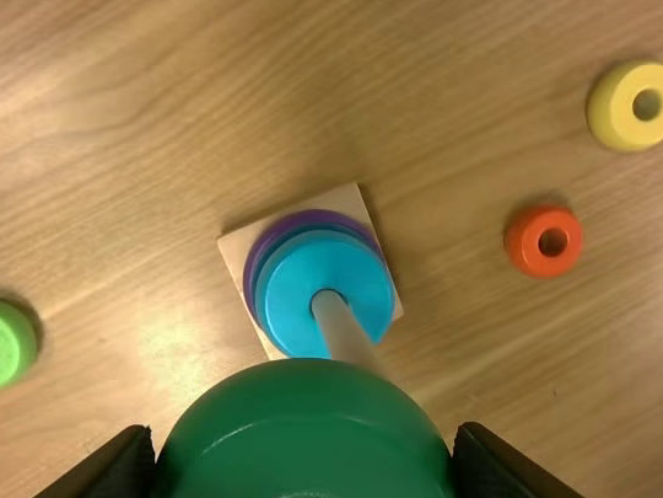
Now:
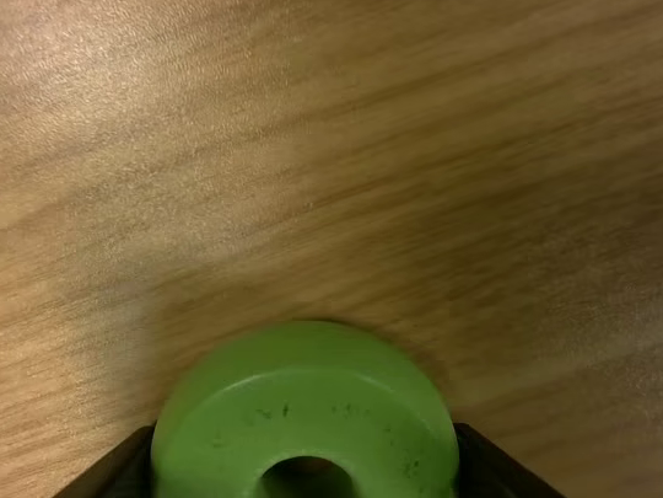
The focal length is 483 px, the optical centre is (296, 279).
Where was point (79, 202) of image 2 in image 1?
out of view
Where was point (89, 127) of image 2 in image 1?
out of view
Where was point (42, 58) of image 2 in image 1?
out of view
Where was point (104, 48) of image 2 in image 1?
out of view
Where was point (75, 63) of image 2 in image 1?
out of view
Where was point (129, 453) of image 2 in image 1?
on the gripper
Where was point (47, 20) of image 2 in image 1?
out of view
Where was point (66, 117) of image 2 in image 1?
out of view
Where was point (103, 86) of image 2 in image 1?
out of view
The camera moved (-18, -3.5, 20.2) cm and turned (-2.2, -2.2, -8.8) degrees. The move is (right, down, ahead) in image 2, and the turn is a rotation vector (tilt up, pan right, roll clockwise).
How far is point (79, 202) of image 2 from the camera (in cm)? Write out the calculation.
Same point in image 1: out of view, so can't triangulate
Estimated depth ~ 8.3 cm
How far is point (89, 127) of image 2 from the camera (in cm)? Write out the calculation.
Same point in image 1: out of view, so can't triangulate
Estimated depth ~ 8.0 cm
